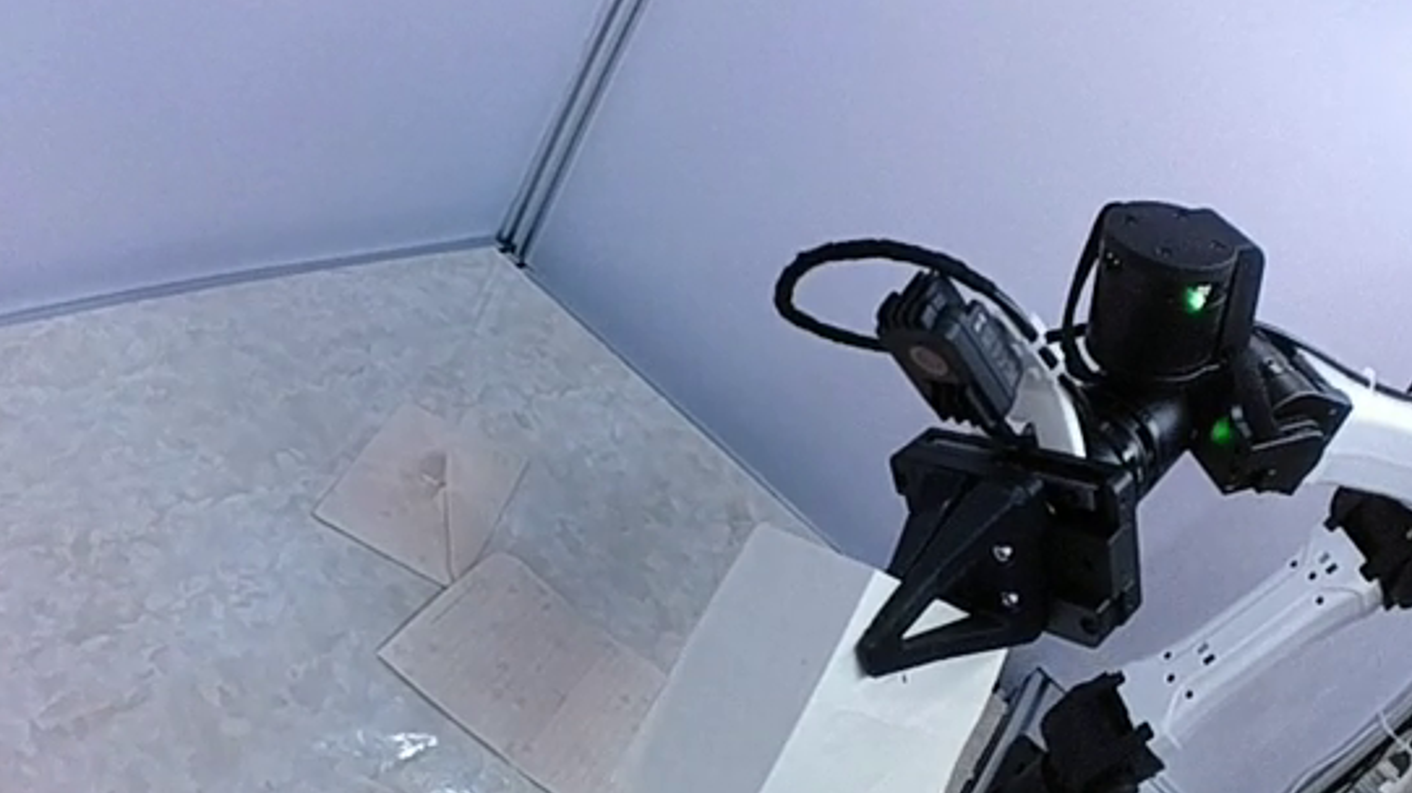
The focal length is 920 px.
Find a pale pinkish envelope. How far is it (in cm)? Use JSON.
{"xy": [421, 496], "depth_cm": 64.7}
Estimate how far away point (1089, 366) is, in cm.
35.5
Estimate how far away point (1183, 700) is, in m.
0.515
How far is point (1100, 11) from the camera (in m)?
0.657
